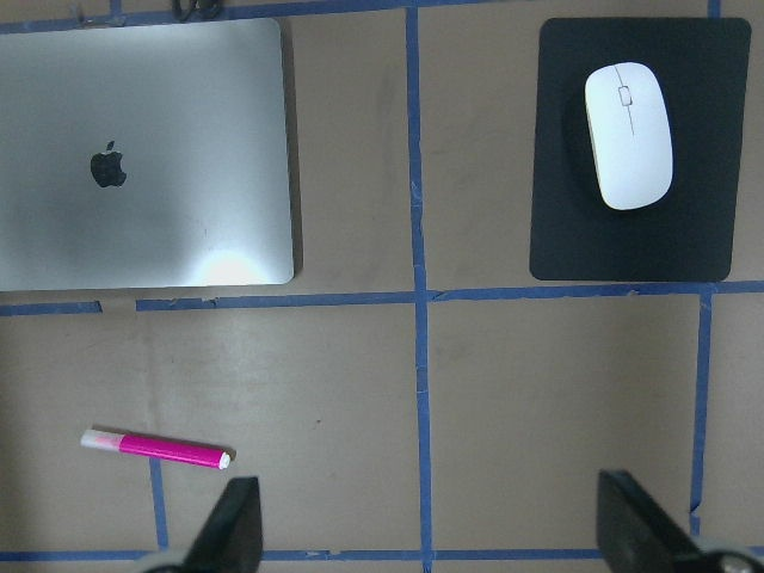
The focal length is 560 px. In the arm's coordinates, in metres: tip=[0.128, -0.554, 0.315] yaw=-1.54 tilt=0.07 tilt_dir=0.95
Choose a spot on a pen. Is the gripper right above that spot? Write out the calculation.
Pen: pixel (155, 447)
Spot straight below the gripper: (419, 326)
Offset right in the image ≈ -0.238 m
Offset up in the image ≈ -0.108 m
Image right, in the arm's axes = (cos(yaw), sin(yaw)) = (cos(-1.54), sin(-1.54)) = (0.031, -1.000)
Image up, in the arm's axes = (-sin(yaw), cos(yaw)) = (1.000, 0.031)
Move = offset right * image right + offset up * image up = -0.238 * (0.031, -1.000) + (-0.108) * (1.000, 0.031) = (-0.115, 0.235) m
New position = tip + move = (0.128, -0.554) + (-0.115, 0.235) = (0.013, -0.319) m
Length of the move = sqrt((-0.115)^2 + 0.235^2) = 0.262 m
Lined up (within 0.02 m)? 0.262 >= 0.02, so no
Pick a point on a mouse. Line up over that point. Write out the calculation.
Mouse: pixel (628, 135)
Spot straight below the gripper: (419, 326)
Offset right in the image ≈ 0.162 m
Offset up in the image ≈ 0.151 m
Image right, in the arm's axes = (cos(yaw), sin(yaw)) = (cos(-1.54), sin(-1.54)) = (0.031, -1.000)
Image up, in the arm's axes = (-sin(yaw), cos(yaw)) = (1.000, 0.031)
Move = offset right * image right + offset up * image up = 0.162 * (0.031, -1.000) + 0.151 * (1.000, 0.031) = (0.156, -0.157) m
New position = tip + move = (0.128, -0.554) + (0.156, -0.157) = (0.284, -0.711) m
Length of the move = sqrt(0.156^2 + (-0.157)^2) = 0.221 m
Lined up before moving (within 0.02 m)? 0.221 >= 0.02, so no
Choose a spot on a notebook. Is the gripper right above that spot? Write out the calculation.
Notebook: pixel (143, 154)
Spot straight below the gripper: (419, 326)
Offset right in the image ≈ -0.227 m
Offset up in the image ≈ 0.150 m
Image right, in the arm's axes = (cos(yaw), sin(yaw)) = (cos(-1.54), sin(-1.54)) = (0.031, -1.000)
Image up, in the arm's axes = (-sin(yaw), cos(yaw)) = (1.000, 0.031)
Move = offset right * image right + offset up * image up = -0.227 * (0.031, -1.000) + 0.150 * (1.000, 0.031) = (0.143, 0.232) m
New position = tip + move = (0.128, -0.554) + (0.143, 0.232) = (0.271, -0.322) m
Length of the move = sqrt(0.143^2 + 0.232^2) = 0.273 m
Lined up (within 0.02 m)? 0.273 >= 0.02, so no
